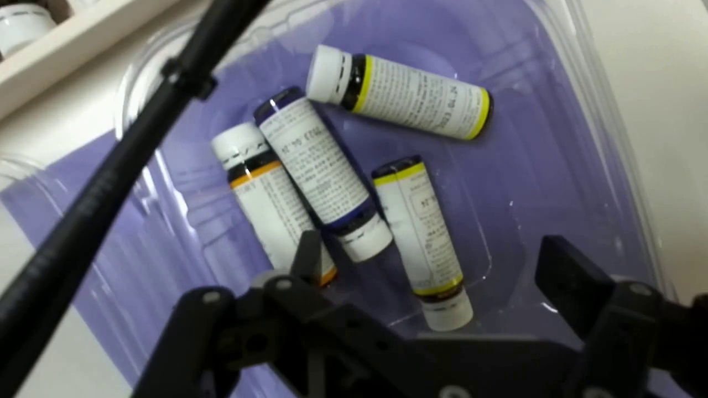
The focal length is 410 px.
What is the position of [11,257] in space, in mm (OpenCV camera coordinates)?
(-155, 26, 183)

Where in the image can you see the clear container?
[531, 166]

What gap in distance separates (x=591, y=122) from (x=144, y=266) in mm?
230

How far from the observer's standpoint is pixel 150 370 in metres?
0.083

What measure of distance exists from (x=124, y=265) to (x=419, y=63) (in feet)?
0.549

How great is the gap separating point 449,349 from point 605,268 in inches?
6.53

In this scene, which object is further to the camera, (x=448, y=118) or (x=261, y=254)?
(x=261, y=254)

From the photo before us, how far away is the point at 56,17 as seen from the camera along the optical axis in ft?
0.550

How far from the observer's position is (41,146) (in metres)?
0.180

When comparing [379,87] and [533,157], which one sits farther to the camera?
[533,157]

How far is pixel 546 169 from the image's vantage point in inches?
8.05

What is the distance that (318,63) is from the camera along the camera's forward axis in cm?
15.5

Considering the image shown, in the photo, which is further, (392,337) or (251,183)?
(251,183)

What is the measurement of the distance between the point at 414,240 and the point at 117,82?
0.491 feet

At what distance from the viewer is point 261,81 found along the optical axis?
0.186 meters

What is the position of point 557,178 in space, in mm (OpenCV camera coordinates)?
(102, -11, 206)

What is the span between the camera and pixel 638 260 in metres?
0.217

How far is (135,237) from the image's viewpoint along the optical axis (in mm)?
188
